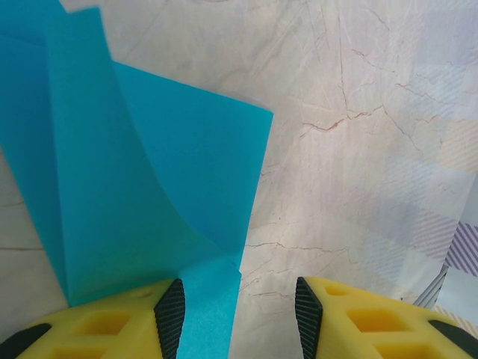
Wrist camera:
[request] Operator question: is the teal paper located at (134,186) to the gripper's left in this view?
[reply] yes
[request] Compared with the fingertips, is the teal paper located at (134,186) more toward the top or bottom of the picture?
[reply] top
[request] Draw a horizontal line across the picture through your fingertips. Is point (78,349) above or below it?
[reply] below
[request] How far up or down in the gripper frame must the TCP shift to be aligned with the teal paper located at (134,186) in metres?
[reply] 0.040 m up
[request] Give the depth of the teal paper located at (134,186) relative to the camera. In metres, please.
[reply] 0.071 m
